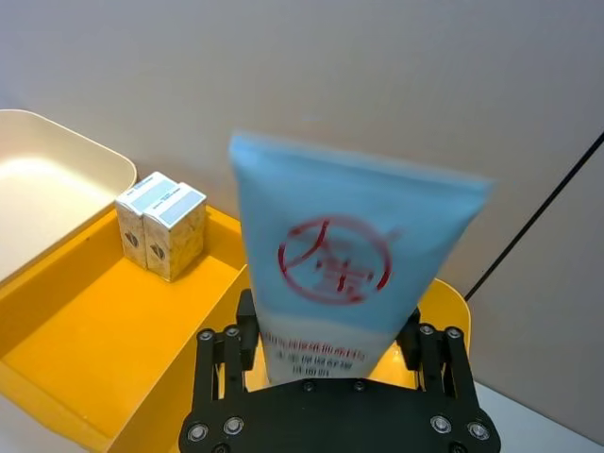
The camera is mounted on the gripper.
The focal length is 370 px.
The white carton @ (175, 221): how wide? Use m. 0.066
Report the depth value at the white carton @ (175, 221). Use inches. 14.5
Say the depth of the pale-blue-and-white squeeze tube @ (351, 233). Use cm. 10.0
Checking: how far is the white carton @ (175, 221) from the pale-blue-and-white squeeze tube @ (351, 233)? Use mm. 303
